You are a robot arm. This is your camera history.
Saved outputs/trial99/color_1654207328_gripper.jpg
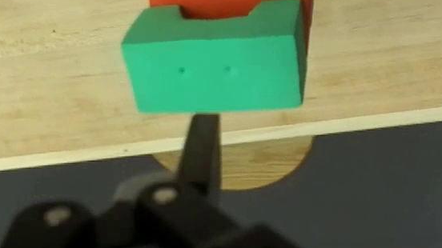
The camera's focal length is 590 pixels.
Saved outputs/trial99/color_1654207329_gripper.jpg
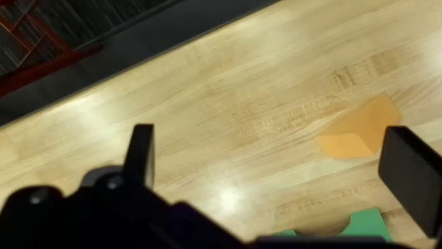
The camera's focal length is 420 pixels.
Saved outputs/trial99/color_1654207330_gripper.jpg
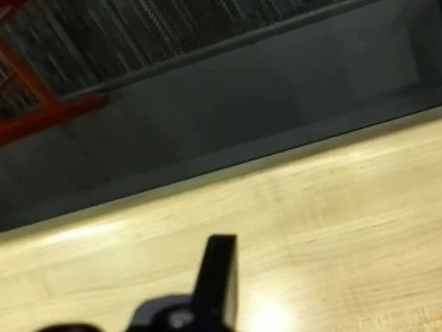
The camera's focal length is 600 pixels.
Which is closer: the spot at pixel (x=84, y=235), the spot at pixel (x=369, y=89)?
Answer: spot at pixel (x=84, y=235)
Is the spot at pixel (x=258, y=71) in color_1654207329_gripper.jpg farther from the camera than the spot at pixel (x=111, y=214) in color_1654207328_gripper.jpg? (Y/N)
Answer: Y
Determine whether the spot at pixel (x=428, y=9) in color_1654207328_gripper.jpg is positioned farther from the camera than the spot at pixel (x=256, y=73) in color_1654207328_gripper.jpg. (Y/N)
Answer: Y
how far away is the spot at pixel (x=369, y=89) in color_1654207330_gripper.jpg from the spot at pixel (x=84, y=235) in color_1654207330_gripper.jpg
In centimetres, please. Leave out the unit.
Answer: 98.5
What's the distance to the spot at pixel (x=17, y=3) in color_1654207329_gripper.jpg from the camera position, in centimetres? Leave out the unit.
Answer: 148.9
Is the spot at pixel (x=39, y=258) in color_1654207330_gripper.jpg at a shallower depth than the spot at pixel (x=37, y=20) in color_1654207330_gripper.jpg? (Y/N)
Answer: Y
